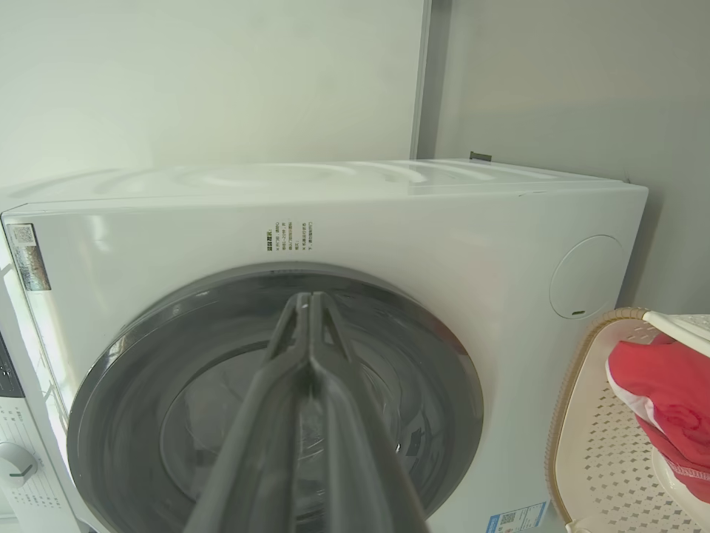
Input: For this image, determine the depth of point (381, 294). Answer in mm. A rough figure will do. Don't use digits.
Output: three hundred eighty-three millimetres
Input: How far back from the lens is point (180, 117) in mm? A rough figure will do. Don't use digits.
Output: nine hundred thirty-seven millimetres
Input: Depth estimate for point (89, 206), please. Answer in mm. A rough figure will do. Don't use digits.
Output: three hundred forty millimetres
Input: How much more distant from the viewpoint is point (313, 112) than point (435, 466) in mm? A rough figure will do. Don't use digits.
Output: five hundred seven millimetres
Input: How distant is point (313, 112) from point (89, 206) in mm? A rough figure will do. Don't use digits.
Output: seven hundred fifty-nine millimetres
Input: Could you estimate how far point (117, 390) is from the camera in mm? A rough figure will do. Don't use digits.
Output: three hundred sixty-four millimetres
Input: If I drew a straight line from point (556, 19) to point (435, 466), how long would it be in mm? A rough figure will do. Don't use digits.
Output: seven hundred thirty-five millimetres
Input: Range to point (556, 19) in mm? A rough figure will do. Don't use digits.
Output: six hundred fifty millimetres
